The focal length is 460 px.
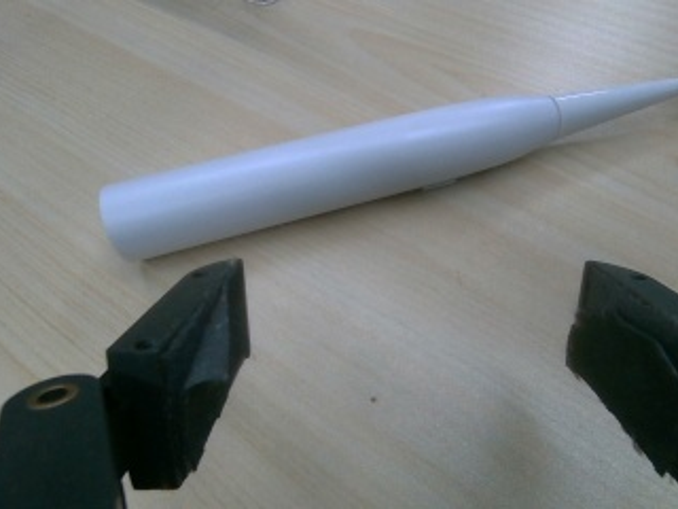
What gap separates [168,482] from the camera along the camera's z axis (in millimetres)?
68

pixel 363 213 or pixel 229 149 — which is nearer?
pixel 363 213

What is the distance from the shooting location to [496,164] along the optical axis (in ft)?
0.51

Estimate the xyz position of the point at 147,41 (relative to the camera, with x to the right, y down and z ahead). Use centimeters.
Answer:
(-9.0, -10.0, 22.2)

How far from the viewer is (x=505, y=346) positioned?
130 mm

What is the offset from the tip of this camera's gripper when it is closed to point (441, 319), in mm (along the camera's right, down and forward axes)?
(15, 13, 25)

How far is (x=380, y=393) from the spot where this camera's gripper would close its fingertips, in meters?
0.04

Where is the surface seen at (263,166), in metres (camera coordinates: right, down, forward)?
(-0.023, -0.027, 0.144)

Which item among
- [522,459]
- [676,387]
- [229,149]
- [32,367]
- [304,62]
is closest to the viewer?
[676,387]

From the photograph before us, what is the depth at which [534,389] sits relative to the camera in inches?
4.86

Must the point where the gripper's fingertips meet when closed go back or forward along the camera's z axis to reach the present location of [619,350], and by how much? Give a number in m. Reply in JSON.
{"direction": "back", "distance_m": 0.035}

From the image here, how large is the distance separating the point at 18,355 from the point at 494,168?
166 mm

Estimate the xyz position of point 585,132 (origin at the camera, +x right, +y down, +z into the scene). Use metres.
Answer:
(0.095, -0.047, 0.170)

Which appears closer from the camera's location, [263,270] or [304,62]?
[263,270]

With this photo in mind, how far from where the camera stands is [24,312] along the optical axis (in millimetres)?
151

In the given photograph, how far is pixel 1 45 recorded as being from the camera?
0.23m

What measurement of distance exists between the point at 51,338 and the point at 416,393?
11.1 centimetres

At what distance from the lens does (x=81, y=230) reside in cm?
16.6

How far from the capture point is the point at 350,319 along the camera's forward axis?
139mm

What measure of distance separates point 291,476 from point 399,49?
17.5 centimetres

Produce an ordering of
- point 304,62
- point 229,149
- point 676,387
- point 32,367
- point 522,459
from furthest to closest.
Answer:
point 304,62
point 229,149
point 32,367
point 522,459
point 676,387

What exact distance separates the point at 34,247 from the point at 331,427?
121 mm

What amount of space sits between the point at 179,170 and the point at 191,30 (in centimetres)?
11.2

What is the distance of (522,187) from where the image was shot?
15.9cm

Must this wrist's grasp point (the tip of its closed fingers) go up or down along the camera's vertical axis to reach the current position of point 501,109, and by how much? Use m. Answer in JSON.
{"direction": "up", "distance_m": 0.054}

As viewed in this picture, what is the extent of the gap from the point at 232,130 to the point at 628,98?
0.482ft
